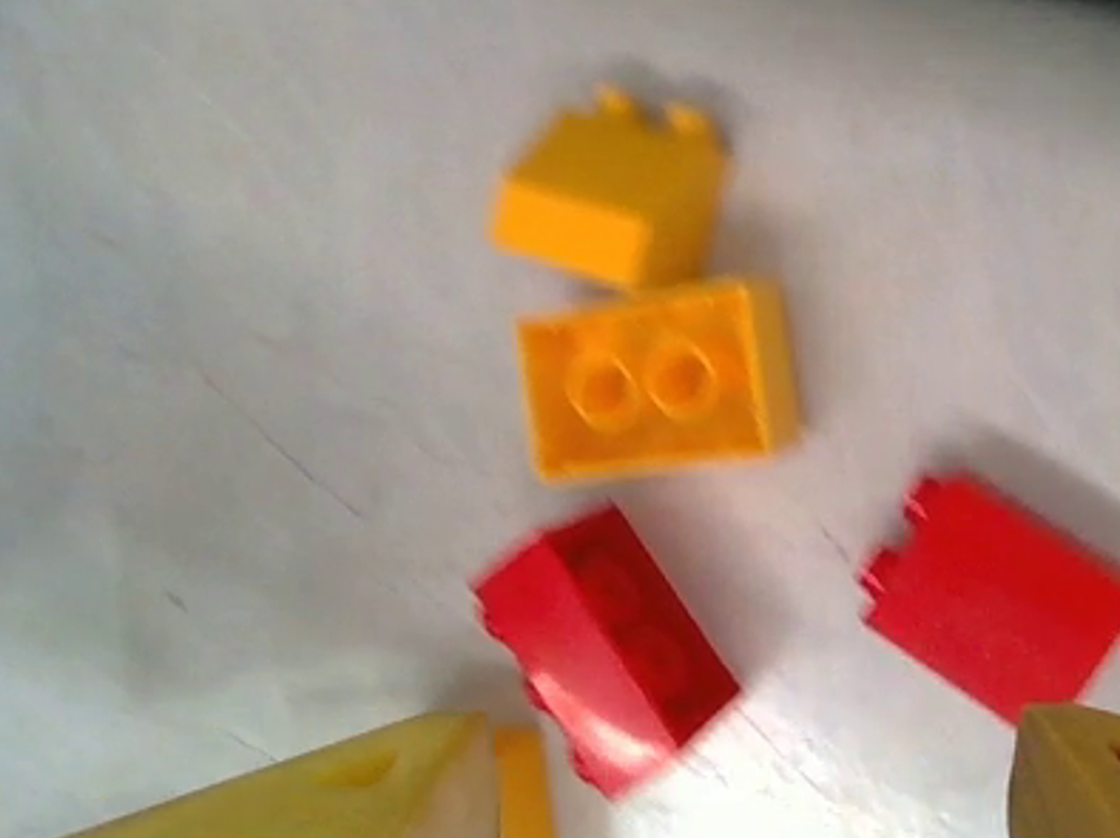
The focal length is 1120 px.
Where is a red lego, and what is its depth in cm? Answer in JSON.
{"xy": [615, 657], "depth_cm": 19.9}
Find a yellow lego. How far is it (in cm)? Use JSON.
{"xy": [672, 376], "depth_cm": 20.6}
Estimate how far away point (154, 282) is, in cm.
27.5
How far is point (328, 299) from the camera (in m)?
0.257
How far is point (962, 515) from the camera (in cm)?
19.4
